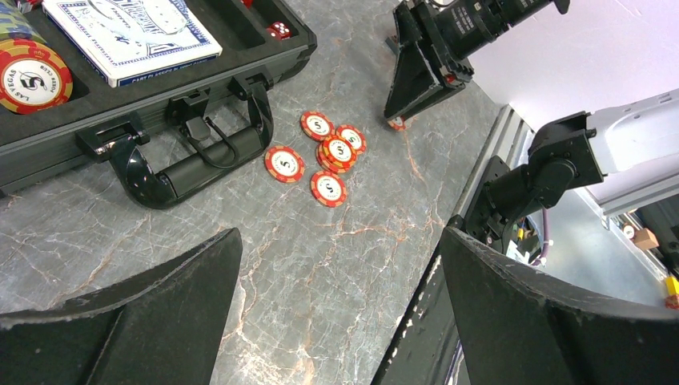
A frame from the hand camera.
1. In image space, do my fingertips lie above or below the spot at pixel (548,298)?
above
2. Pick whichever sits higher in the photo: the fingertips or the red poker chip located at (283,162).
the red poker chip located at (283,162)
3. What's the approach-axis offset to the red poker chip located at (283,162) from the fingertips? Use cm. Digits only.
15.1
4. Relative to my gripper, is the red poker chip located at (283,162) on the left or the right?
left
